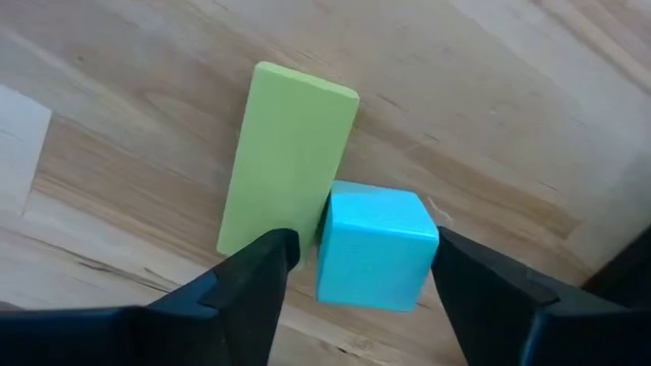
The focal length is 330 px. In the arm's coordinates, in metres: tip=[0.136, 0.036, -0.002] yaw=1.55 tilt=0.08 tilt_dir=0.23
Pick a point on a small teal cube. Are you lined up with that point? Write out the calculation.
Small teal cube: at (380, 233)
Going straight down, the gripper lands at: (365, 240)
Error right in the picture ≈ 0.003 m
Error up in the picture ≈ 0.012 m
Picture right, in the arm's axes = (cos(yaw), sin(yaw)) = (cos(1.55), sin(1.55)) = (0.021, 1.000)
Picture up, in the arm's axes = (-sin(yaw), cos(yaw)) = (-1.000, 0.021)
Move = error right × picture right + error up × picture up = 0.003 × (0.021, 1.000) + 0.012 × (-1.000, 0.021) = (-0.012, 0.003) m
Goal = tip + move = (0.136, 0.036) + (-0.012, 0.003) = (0.124, 0.039) m
Distance to move = √((-0.012)² + 0.003²) = 0.012 m
Lined up (within 0.02 m)? 0.012 < 0.02, so yes
